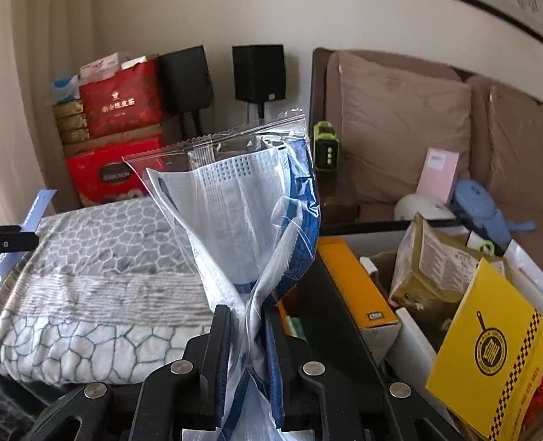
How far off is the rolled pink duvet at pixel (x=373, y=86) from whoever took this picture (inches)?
I don't see the rolled pink duvet anywhere in the frame.
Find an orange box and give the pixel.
(x=358, y=289)
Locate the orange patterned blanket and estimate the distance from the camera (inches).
There isn't an orange patterned blanket in this view.
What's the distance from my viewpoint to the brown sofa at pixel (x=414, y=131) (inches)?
32.6 inches
